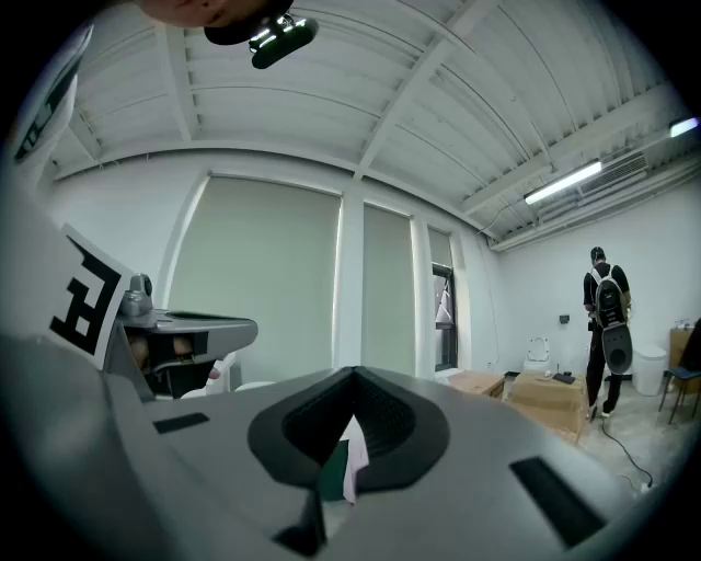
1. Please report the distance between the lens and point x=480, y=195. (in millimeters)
1801mm
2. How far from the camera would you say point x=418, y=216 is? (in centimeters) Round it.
205cm
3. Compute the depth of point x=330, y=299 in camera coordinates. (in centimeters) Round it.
156cm
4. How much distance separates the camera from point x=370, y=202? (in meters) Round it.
1.91m
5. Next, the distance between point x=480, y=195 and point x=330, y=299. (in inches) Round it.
96in
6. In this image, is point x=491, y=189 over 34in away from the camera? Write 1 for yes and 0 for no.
1
